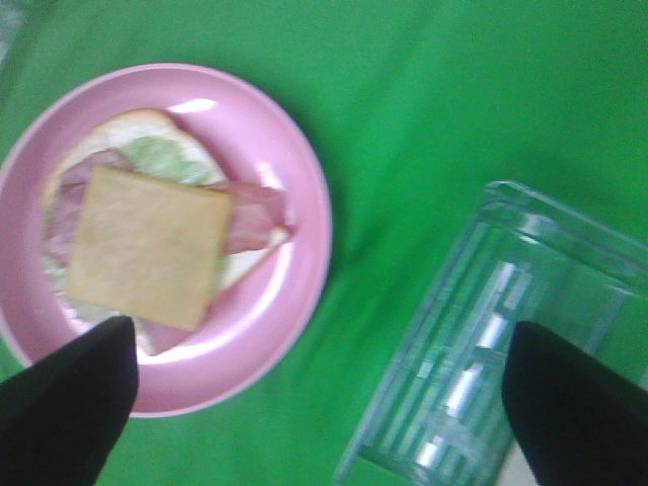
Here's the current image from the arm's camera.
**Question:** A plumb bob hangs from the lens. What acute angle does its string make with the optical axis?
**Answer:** 3 degrees

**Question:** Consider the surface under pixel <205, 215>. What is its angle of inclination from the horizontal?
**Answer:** 6 degrees

